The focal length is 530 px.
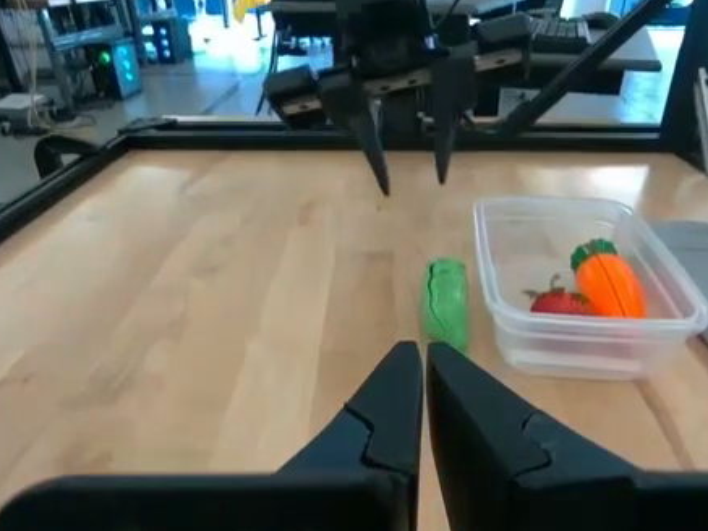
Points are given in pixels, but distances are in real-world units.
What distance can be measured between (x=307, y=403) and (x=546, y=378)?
0.145 metres

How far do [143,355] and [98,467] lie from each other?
8.7cm

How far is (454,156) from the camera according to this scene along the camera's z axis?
2.224 ft

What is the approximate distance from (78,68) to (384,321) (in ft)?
15.137

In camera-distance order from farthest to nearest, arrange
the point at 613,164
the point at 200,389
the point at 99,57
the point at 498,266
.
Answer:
the point at 99,57 > the point at 613,164 > the point at 498,266 > the point at 200,389

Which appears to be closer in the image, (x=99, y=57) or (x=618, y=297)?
(x=618, y=297)

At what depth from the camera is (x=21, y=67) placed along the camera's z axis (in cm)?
391.2

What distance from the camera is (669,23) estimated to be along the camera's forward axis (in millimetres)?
636

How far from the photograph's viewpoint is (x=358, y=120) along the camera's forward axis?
14.08 inches

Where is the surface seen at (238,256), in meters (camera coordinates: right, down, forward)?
(-0.097, -0.007, 0.449)

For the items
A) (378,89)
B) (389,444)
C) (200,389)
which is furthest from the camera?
(378,89)

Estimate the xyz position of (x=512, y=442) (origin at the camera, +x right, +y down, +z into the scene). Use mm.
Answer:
(20, 22, 63)

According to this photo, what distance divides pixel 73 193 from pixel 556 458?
62.1 cm

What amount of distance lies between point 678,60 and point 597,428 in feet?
1.841

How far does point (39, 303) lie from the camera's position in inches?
15.39

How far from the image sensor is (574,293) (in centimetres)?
33.4

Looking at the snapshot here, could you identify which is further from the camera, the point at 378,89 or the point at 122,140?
the point at 122,140

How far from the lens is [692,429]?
272mm

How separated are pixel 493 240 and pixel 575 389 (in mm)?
158

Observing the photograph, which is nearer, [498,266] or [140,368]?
[140,368]

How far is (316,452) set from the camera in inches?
2.45

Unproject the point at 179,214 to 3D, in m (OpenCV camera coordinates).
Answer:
(-0.173, -0.050, 0.528)

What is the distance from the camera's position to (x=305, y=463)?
0.060m
